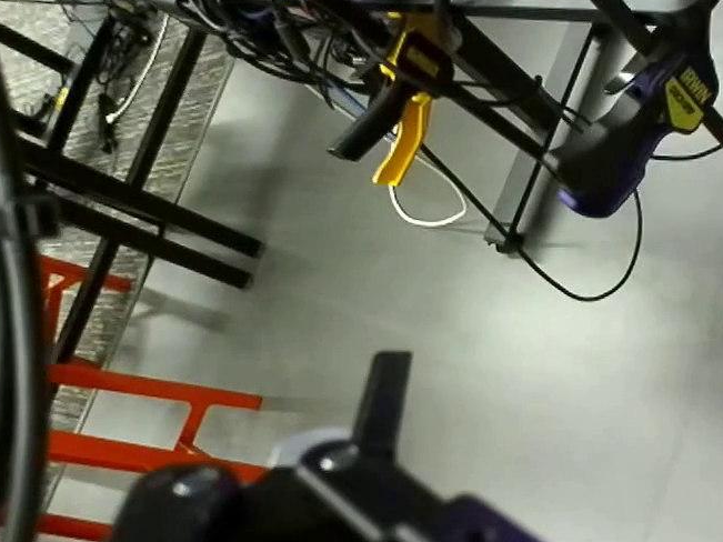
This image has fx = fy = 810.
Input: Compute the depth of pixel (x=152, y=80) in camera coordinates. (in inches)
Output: about 130.2 inches
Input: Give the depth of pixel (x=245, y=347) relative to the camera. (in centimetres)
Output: about 244.2 centimetres
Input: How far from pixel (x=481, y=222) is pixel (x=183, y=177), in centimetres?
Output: about 144.4 centimetres
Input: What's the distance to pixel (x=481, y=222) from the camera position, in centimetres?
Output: about 191.2 centimetres
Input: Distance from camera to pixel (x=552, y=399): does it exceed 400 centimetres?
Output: no
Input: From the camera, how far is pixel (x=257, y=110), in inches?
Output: about 110.9 inches
